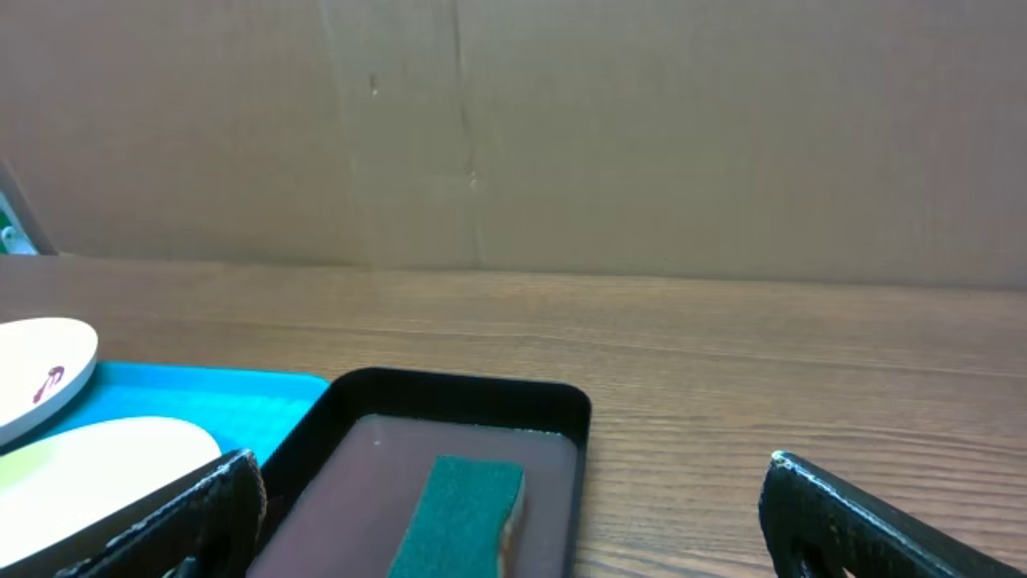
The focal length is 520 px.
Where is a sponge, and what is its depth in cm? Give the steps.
Position in the image: (454, 545)
Edge pixels: (415, 510), (509, 537)
Size in pixels = √((509 - 415)² + (537 - 510)²) = 98 px
Physical size ≈ 5.2 cm
Distance from the camera = focal length · physical size / size in pixels = 520 · 5.2 / 98 = 27.6 cm
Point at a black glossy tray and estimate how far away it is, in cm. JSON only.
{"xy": [390, 418], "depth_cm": 39.2}
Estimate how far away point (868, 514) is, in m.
0.069
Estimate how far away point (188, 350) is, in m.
0.509
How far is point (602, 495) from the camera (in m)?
0.321
